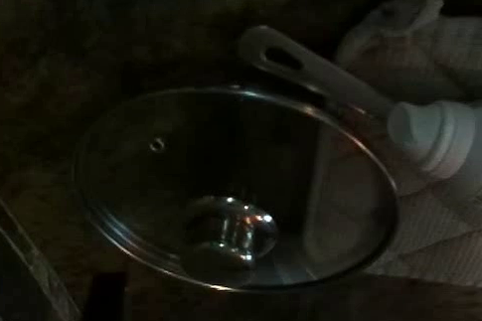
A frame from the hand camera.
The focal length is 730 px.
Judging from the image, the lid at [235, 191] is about 0.188 meters long.
